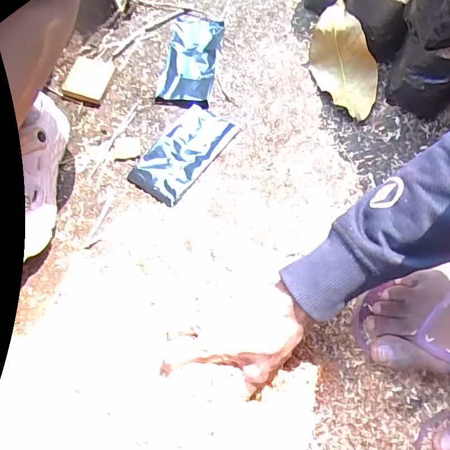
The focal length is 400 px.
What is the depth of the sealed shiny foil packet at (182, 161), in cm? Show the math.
Endpoints: (216, 115), (148, 193)
Physical size ≈ 13.9 cm
Size in pixels = √((216 − 148)² + (193 − 115)²) = 103 px
Distance = focal length × physical size / size in pixels = 400 × 13.9 / 103 = 54.0 cm
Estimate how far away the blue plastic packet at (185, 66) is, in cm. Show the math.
Endpoints: (197, 17), (180, 102)
Physical size ≈ 12.8 cm
Size in pixels = √((197 − 180)² + (102 − 17)²) = 87 px
Distance = focal length × physical size / size in pixels = 400 × 12.8 / 87 = 58.9 cm
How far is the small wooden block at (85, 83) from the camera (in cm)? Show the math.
Endpoints: (95, 59), (78, 101)
Physical size ≈ 6.4 cm
Size in pixels = √((95 − 78)² + (101 − 59)²) = 45 px
Distance = focal length × physical size / size in pixels = 400 × 6.4 / 45 = 56.9 cm
